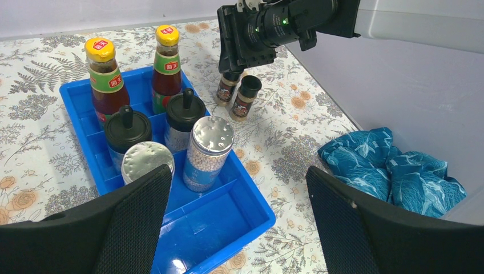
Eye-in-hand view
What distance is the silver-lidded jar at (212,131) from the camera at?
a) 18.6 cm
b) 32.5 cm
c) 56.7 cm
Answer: b
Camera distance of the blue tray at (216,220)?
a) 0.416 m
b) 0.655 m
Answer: a
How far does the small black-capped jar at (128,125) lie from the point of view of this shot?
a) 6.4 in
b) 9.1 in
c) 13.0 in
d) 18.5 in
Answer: c
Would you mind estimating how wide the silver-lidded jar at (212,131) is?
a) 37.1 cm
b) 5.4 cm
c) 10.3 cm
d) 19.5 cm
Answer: b
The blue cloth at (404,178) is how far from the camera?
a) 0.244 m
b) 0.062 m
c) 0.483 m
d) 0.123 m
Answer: c
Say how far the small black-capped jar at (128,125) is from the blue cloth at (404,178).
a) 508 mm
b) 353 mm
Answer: a
